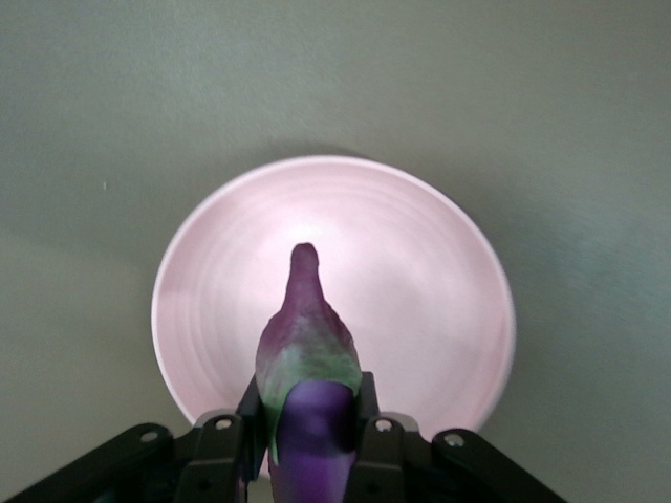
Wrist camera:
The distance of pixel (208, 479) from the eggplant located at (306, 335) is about 2.0 in.
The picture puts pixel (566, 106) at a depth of 8.5 in.
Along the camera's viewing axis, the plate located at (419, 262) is 9.0 in out.
